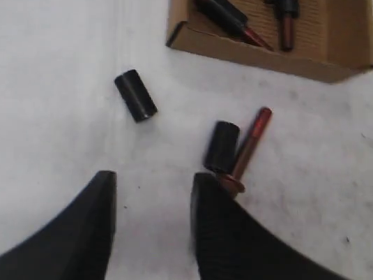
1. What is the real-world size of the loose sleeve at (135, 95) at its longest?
I make the loose sleeve at (135, 95) about 3.6 cm.
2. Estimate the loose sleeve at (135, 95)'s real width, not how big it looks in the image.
Best guess: 1.8 cm.
